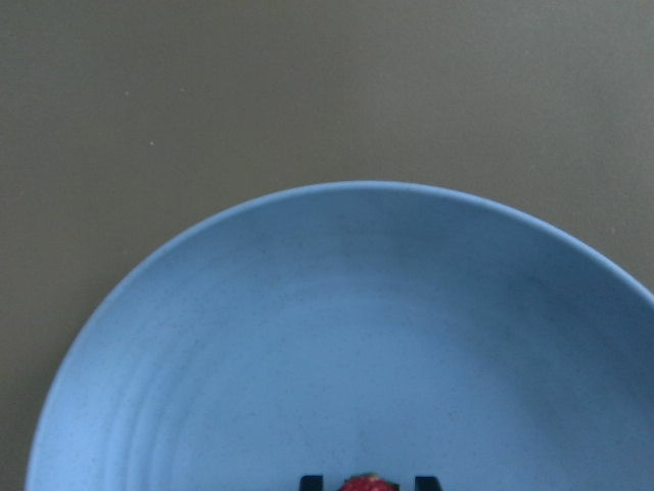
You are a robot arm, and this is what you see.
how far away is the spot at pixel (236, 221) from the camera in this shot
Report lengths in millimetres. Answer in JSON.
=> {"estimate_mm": 147}
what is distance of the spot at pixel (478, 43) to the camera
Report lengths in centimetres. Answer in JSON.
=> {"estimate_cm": 16.8}
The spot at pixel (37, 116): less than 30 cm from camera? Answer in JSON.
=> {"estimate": true}
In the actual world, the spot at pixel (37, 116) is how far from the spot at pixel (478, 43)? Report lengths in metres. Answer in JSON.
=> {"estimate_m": 0.179}
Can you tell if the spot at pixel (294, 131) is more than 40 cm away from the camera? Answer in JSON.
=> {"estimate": false}
